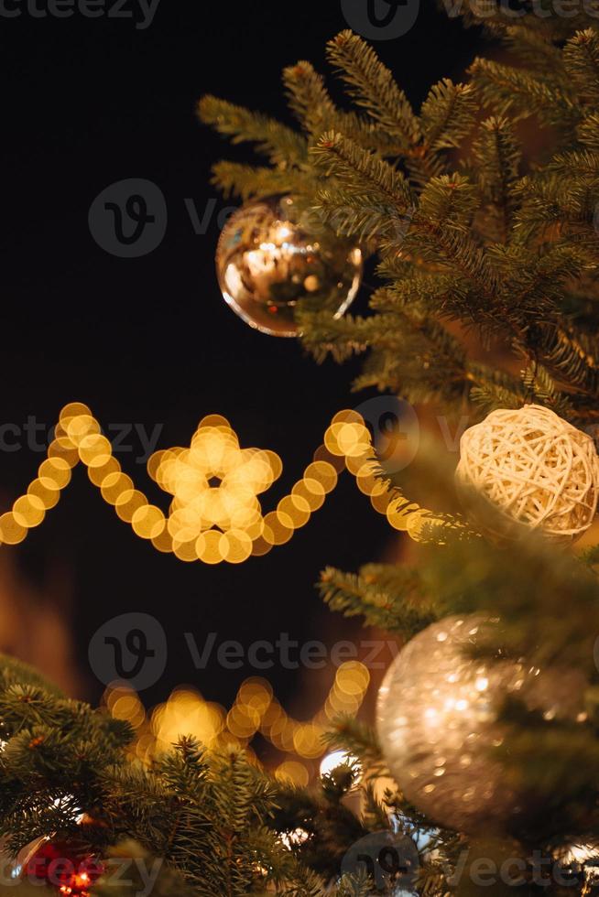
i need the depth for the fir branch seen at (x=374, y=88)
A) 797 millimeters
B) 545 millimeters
A
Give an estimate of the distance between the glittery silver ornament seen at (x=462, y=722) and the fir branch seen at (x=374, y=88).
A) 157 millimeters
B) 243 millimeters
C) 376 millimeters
C
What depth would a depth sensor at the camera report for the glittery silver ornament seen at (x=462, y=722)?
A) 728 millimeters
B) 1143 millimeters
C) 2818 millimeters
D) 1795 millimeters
A
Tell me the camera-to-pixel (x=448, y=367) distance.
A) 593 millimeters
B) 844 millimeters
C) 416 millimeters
B
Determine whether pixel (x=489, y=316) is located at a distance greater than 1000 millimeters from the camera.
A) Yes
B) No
B
